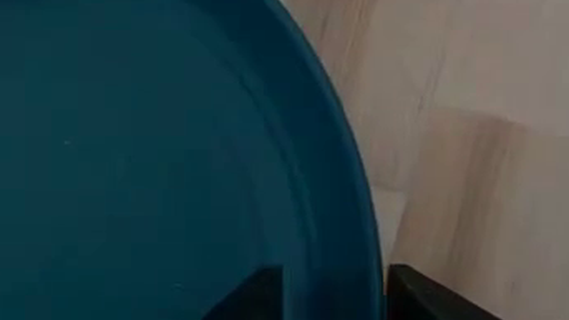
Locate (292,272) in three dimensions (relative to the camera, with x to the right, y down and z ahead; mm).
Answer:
(2, 26, 123)

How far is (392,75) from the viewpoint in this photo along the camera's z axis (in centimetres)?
14.6

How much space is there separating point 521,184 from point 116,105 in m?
0.105

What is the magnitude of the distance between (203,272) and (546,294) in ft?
0.273

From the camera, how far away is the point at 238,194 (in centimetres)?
13.1

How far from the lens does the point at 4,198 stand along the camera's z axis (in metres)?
0.137

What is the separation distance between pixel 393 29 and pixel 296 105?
0.135 feet

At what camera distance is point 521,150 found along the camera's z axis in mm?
137

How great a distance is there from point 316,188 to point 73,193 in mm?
61

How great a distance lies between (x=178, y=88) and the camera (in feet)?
0.452

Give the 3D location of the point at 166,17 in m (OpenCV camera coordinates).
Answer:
(-0.030, -0.036, 0.140)

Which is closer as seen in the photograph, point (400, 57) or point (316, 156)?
point (316, 156)

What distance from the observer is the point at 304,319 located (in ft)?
0.392

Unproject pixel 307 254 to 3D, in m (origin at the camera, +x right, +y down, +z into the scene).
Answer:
(0.005, 0.022, 0.123)

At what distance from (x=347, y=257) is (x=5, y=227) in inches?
3.40

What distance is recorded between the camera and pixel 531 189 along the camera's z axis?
0.133 meters

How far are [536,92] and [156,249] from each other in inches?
4.14

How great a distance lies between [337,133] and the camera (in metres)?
0.121

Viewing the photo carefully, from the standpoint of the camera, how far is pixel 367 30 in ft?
0.492
